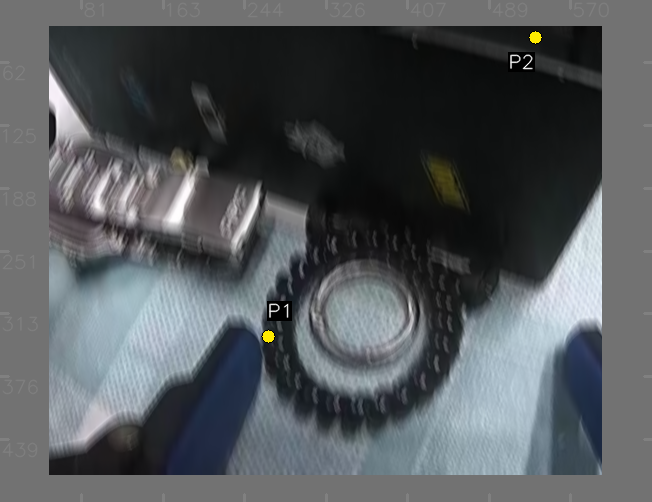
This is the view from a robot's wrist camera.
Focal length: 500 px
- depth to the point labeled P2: 16.8 cm.
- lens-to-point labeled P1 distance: 12.6 cm.
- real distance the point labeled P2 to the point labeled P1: 14.8 cm.
